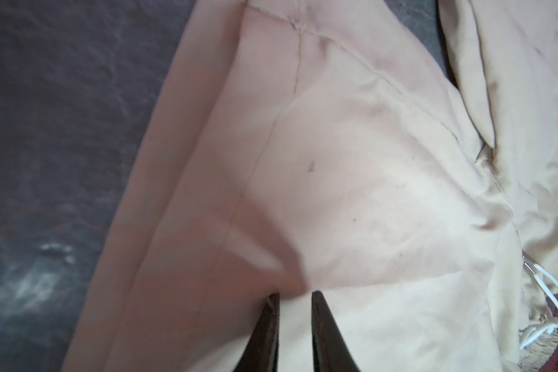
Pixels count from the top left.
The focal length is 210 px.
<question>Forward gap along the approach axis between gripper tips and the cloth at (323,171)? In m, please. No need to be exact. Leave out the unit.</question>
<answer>0.03</answer>
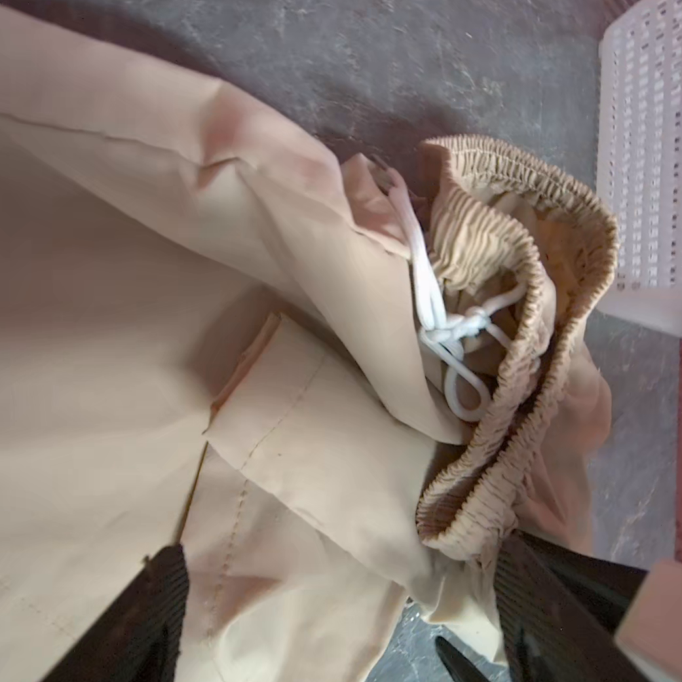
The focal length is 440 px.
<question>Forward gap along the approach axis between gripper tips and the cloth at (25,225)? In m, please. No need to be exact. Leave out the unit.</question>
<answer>0.09</answer>
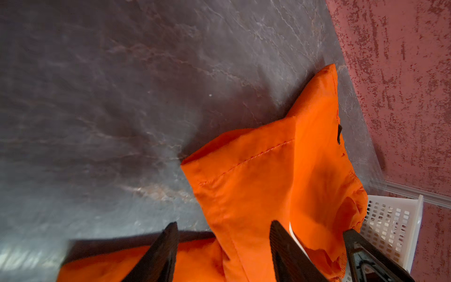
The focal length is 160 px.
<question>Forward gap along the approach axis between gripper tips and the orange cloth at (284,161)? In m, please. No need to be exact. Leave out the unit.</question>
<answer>0.05</answer>
